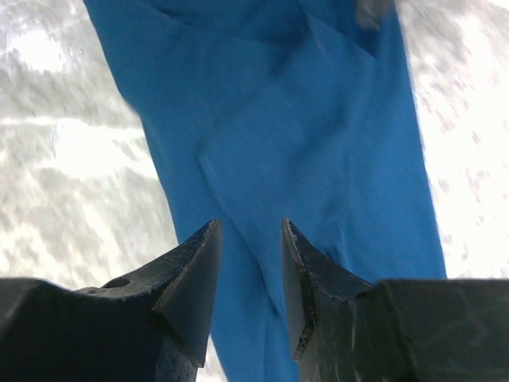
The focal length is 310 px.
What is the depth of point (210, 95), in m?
0.22
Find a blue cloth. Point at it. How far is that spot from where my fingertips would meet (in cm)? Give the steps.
Where the fingertips would meet: at (249, 228), depth ~ 14.9 cm
Blue cloth: at (274, 107), depth ~ 22.7 cm
Ahead = object depth - fingertip depth = 22.7 - 14.9 = 7.8 cm
Right of the fingertips ~ 1.6 cm
Down from the fingertips ~ -7.8 cm
Distance = sqrt(ahead**2 + right**2 + down**2) = sqrt(7.8**2 + 1.6**2 + (-7.8)**2) = 11.1 cm
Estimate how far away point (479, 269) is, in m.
0.30
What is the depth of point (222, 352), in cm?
25.4
